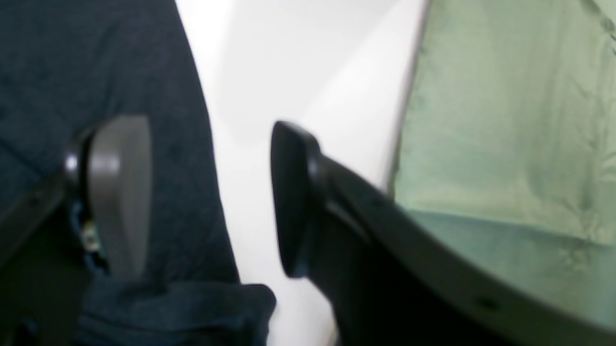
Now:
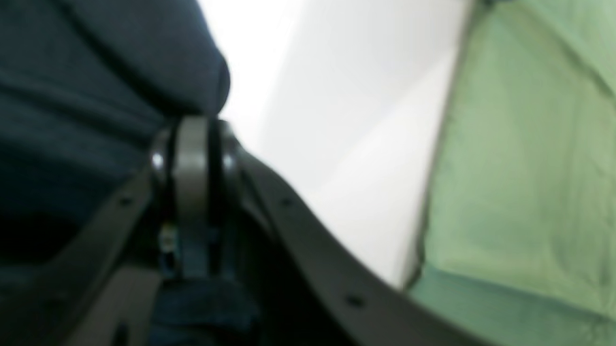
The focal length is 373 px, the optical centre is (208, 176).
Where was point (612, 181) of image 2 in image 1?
[596, 102]
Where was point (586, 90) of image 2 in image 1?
[572, 5]
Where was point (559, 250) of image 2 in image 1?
[537, 178]
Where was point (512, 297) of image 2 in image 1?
[486, 229]
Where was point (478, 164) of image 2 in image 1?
[451, 97]
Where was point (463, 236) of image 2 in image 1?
[435, 173]
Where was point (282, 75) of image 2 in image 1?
[229, 17]
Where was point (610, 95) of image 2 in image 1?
[596, 11]
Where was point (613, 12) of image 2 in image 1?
out of view
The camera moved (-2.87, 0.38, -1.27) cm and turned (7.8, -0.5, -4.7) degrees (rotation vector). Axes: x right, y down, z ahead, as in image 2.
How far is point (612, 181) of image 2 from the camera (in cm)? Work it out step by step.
Same point in image 1: (596, 102)
Lens distortion: too large to triangulate
Depth ≈ 45.3 cm
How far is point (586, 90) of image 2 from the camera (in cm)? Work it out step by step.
Same point in image 1: (572, 5)
Lens distortion: too large to triangulate
Depth ≈ 42.9 cm
